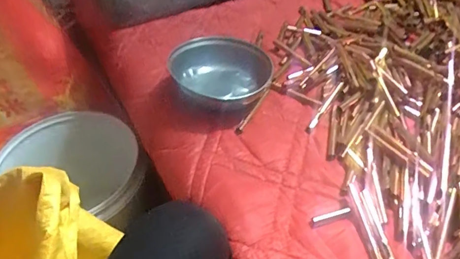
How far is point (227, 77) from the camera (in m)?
0.539
